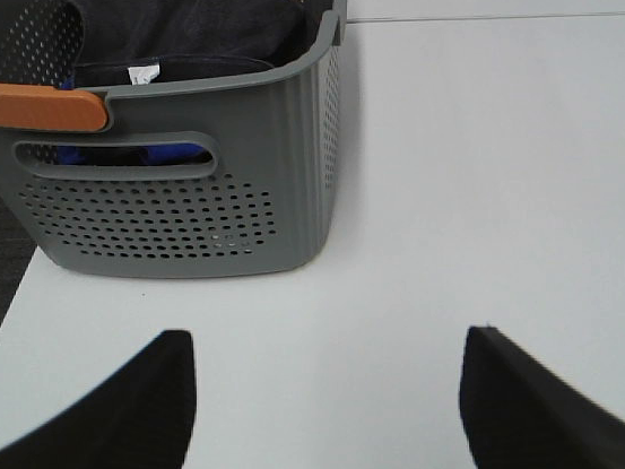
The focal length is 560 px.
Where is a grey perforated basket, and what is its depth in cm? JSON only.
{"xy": [194, 201], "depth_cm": 36.7}
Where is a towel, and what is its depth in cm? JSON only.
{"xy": [183, 26], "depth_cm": 51.4}
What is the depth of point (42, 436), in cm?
7.7
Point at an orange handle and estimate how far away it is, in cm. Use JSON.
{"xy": [35, 104], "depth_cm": 29.4}
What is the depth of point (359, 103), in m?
0.59
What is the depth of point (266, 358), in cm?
39.8
